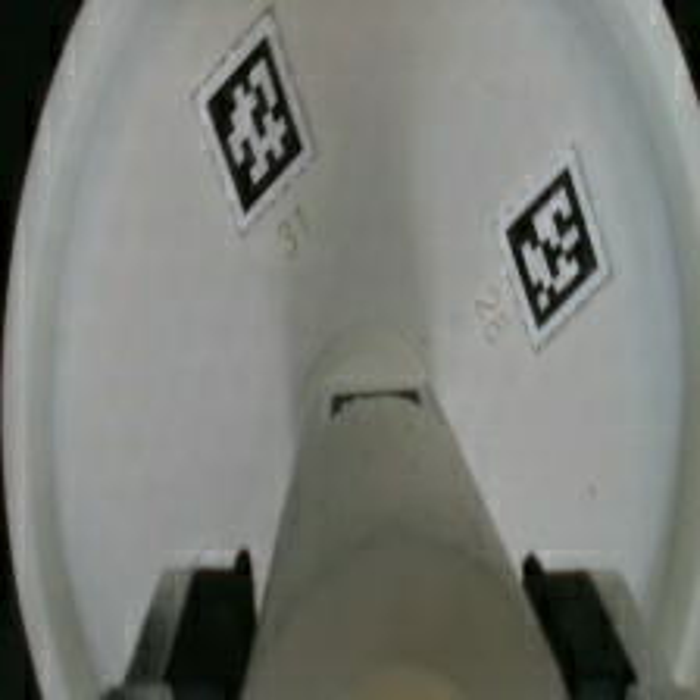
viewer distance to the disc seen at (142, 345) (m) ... 0.148
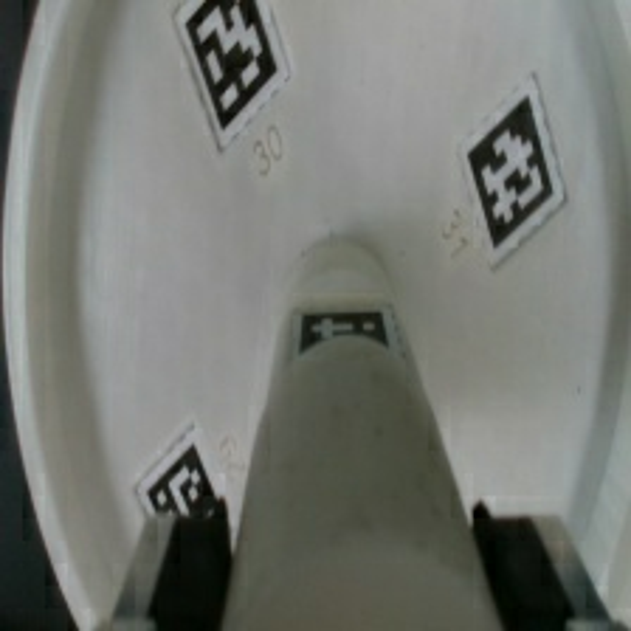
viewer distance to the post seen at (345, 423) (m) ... 0.073
